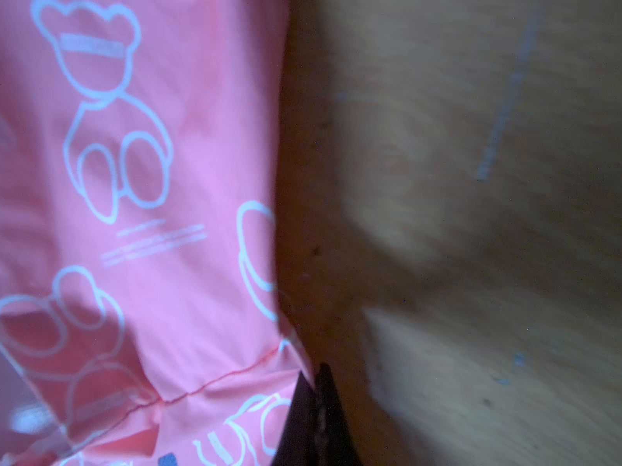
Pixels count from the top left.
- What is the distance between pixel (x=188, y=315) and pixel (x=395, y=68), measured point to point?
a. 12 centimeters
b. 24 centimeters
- a. 12 centimeters
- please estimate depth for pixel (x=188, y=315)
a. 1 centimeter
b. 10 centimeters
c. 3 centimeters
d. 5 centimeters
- b. 10 centimeters
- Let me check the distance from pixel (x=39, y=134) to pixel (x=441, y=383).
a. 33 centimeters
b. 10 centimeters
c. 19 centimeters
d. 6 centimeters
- c. 19 centimeters
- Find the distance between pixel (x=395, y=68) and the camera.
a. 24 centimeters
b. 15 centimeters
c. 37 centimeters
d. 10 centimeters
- d. 10 centimeters
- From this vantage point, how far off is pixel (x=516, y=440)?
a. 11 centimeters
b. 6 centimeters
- a. 11 centimeters
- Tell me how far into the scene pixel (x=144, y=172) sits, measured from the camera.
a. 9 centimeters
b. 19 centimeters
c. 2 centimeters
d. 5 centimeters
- a. 9 centimeters
